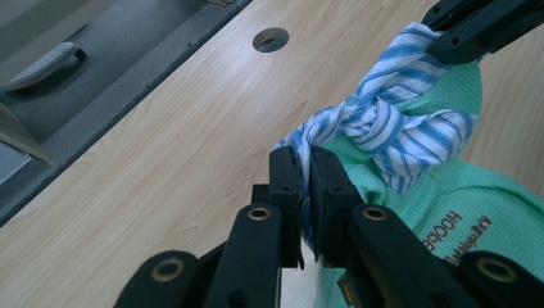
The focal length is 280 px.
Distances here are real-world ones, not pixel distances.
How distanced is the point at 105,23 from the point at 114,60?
1.260 ft

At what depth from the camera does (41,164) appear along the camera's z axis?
43.13 inches

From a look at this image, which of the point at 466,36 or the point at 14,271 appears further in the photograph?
the point at 14,271

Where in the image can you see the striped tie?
[384, 121]

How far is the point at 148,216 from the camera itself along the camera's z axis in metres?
0.272

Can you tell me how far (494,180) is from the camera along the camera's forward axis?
0.205 meters

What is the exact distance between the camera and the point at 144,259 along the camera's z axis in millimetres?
251

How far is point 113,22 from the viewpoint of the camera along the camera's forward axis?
157.2cm

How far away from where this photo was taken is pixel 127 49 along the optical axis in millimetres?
1406

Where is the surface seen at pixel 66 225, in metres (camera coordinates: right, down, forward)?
(-0.214, 0.074, 0.287)

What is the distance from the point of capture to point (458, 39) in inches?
4.67

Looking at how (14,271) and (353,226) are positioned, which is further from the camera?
(14,271)

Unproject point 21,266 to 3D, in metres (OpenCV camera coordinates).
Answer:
(-0.248, 0.111, 0.274)

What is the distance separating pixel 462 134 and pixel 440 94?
2.2 centimetres

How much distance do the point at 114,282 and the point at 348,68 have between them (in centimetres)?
31.6

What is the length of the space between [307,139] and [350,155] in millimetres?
33

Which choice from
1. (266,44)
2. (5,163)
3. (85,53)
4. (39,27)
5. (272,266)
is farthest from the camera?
(85,53)

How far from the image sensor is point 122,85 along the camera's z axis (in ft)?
4.172
